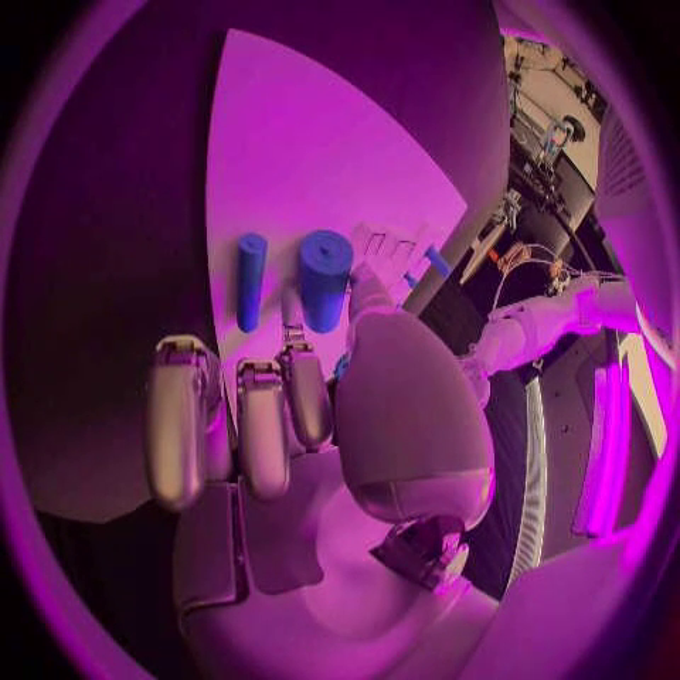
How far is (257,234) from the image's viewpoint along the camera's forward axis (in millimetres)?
91

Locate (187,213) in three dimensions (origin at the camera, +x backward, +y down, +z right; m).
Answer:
(-0.062, -0.044, -0.065)

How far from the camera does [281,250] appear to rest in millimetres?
110

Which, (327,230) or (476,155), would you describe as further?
(476,155)

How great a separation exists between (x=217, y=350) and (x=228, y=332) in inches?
0.71

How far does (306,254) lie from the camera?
110mm

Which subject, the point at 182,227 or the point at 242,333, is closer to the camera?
the point at 182,227

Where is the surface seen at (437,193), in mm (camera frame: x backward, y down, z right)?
(-178, -134, 117)

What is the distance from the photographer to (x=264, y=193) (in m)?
0.08

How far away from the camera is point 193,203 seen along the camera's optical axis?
0.201ft

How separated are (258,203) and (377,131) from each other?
78 millimetres

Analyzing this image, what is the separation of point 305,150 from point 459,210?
1.001ft

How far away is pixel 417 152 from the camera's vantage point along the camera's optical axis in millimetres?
117

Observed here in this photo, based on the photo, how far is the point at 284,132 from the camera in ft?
0.21

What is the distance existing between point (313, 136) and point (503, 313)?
1.580ft

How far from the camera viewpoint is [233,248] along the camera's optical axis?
0.09 meters

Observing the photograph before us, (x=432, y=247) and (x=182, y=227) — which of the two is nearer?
(x=182, y=227)

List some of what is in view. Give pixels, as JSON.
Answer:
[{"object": "thick blue cylinder", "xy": [325, 278]}]
